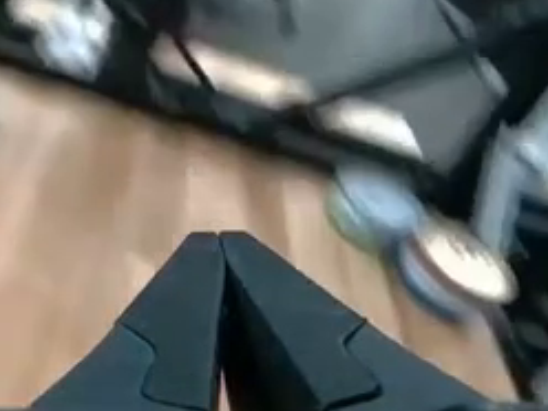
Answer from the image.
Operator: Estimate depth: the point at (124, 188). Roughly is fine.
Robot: About 59 cm.
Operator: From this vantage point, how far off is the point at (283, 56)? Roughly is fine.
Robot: About 314 cm from the camera.
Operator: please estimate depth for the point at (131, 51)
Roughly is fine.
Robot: The depth is 66 cm.
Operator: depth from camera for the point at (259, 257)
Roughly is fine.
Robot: The camera is 10 cm from the point at (259, 257).
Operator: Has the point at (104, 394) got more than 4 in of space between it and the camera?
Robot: no
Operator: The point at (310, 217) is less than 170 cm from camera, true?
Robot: yes
